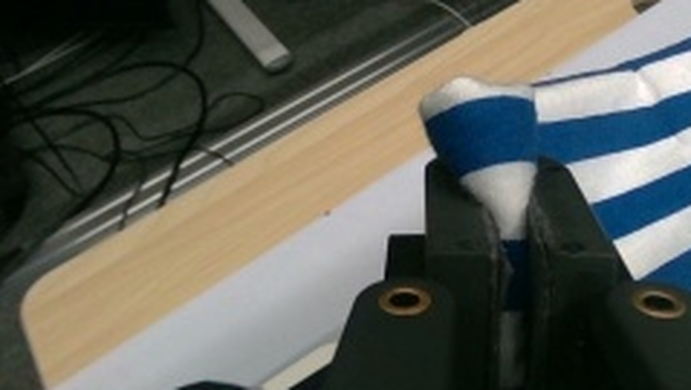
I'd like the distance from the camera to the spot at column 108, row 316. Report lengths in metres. It's 0.44 meters away.
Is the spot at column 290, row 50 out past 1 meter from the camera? Yes.
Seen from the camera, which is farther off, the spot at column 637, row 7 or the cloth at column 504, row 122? It's the spot at column 637, row 7.
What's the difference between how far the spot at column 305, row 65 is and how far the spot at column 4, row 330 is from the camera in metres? 0.23 meters behind.
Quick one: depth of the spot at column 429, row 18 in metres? Close to 1.47 meters.
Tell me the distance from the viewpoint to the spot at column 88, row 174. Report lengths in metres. Approximately 1.40 meters.
